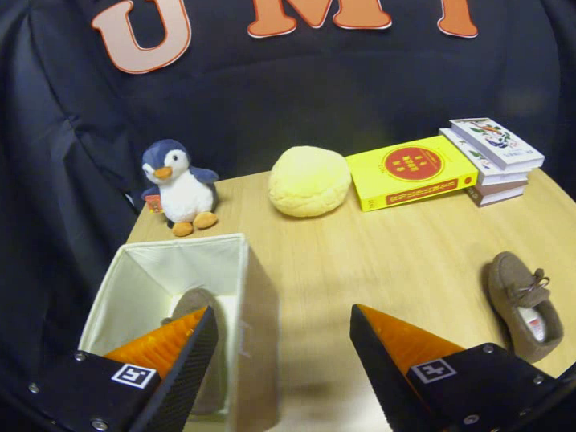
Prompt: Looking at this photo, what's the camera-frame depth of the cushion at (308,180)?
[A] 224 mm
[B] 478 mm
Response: [B] 478 mm

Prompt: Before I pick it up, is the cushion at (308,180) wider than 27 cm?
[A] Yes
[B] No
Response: [B] No

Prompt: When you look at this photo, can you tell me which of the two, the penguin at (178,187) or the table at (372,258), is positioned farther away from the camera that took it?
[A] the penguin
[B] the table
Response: [A] the penguin

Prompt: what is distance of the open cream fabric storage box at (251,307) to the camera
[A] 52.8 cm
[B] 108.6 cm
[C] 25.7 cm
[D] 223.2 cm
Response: [C] 25.7 cm

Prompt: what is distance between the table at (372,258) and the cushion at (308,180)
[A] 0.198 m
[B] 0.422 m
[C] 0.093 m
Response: [A] 0.198 m

